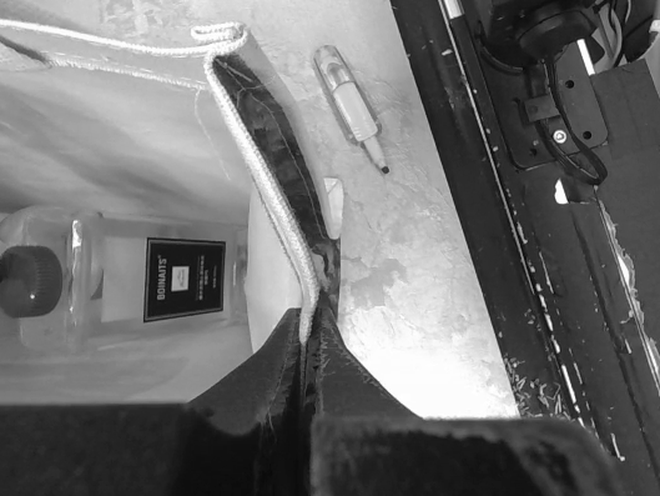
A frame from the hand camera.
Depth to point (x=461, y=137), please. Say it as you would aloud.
thirty-eight centimetres

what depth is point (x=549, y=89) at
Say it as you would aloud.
thirty-five centimetres

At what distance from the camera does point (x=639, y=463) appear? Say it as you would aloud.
thirty-five centimetres

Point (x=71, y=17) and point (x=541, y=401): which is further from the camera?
point (x=71, y=17)

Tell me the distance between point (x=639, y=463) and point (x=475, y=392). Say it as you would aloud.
twelve centimetres

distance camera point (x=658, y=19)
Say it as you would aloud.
thirty-five centimetres

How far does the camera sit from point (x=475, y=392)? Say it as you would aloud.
thirty-seven centimetres

